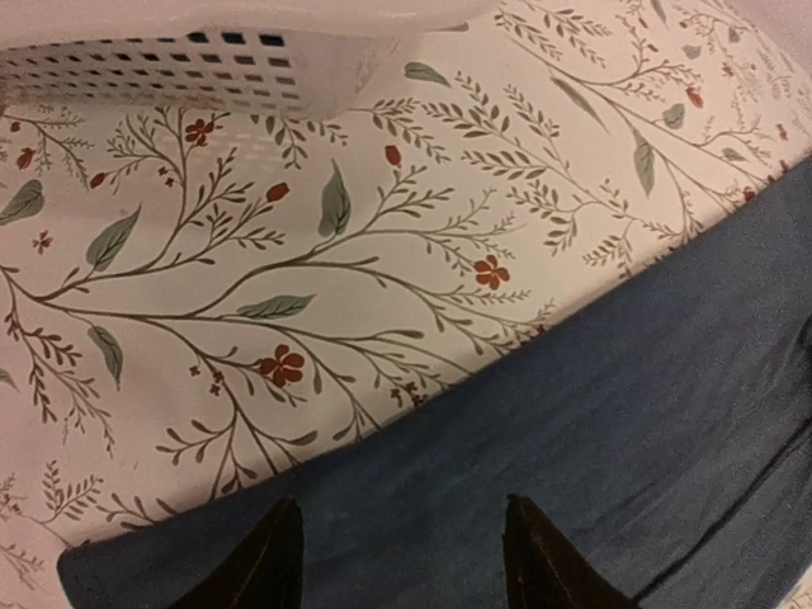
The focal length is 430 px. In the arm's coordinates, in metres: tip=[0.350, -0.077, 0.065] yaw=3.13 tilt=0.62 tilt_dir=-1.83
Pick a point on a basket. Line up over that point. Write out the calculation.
Basket: at (288, 57)
Spot straight below the gripper: (375, 462)
Offset right in the image ≈ -0.032 m
Offset up in the image ≈ 0.119 m
Image right, in the arm's axes = (cos(yaw), sin(yaw)) = (cos(3.13), sin(3.13)) = (-1.000, 0.012)
Image up, in the arm's axes = (-sin(yaw), cos(yaw)) = (-0.012, -1.000)
Move = offset right × image right + offset up × image up = -0.032 × (-1.000, 0.012) + 0.119 × (-0.012, -1.000) = (0.031, -0.119) m
Goal = tip + move = (0.350, -0.077) + (0.031, -0.119) = (0.381, -0.196) m
Length of the move = √(0.031² + (-0.119)²) = 0.123 m
Already lined up (within 0.02 m)? 0.123 ≥ 0.02, so no
